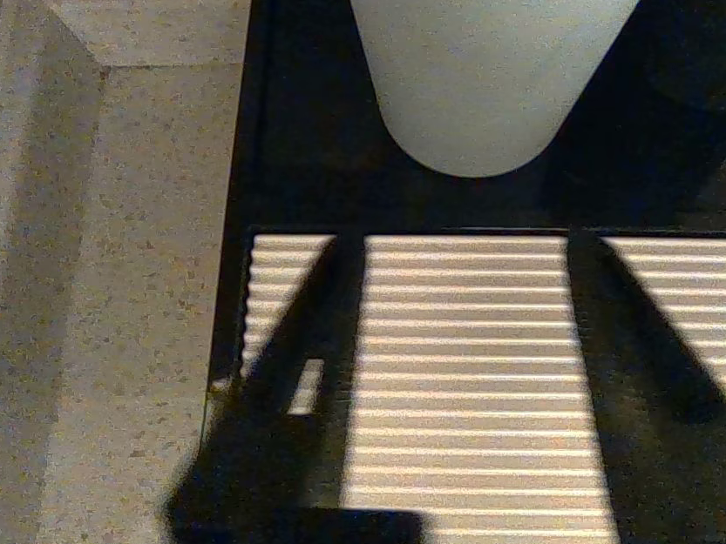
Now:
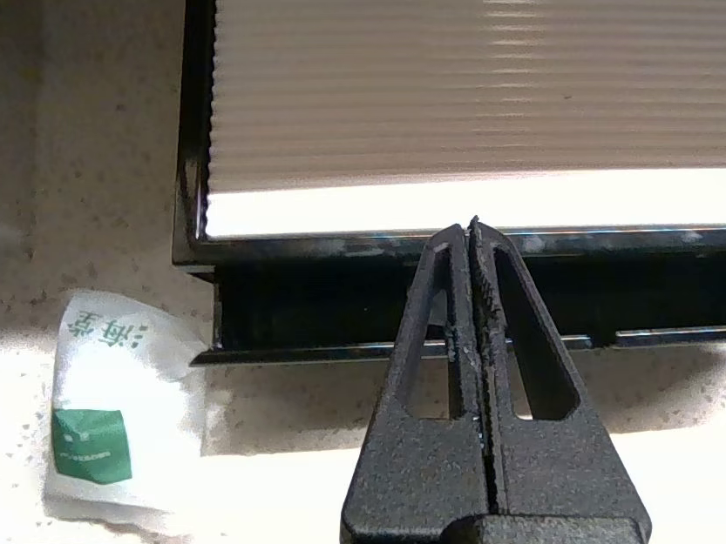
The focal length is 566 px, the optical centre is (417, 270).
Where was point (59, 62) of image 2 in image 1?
[85, 381]
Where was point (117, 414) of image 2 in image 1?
out of view
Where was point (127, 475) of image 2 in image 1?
out of view
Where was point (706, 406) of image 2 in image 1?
out of view
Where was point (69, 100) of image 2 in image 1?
[91, 427]
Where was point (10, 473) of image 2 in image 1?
out of view
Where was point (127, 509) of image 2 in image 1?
out of view
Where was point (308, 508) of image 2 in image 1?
out of view
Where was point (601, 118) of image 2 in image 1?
out of view
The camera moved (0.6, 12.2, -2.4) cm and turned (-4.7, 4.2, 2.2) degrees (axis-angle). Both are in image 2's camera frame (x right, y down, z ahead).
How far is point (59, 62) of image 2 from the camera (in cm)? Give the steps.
Match in image 1: (85, 381)
Lens distortion: small
Corrected for the turn = (85, 381) rotated by (4.7, -4.2, -2.2) degrees = (36, 351)
Parallax in y = 351 - 62 = 289 px
Pixels from centre = 351 - 270 = 81 px
Depth = (focal length * move down - pixels from centre * move ahead) / parallax = (566 * 12.2 - 81 * (-2.4)) / 289 = (6905.2 - (-194.4)) / 289 = 7099.6 / 289 = 24.6 cm
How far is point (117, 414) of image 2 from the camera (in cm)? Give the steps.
Match in image 1: out of view, so can't triangulate
Depth ~ 19.1 cm
